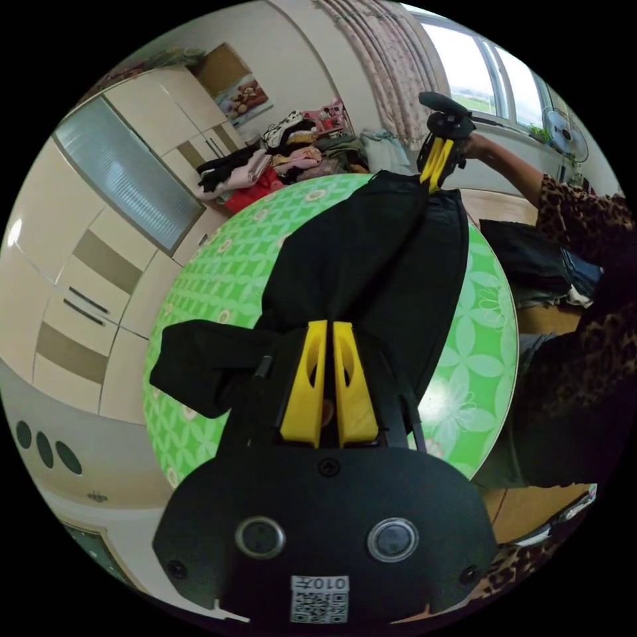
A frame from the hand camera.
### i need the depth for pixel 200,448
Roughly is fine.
30 centimetres

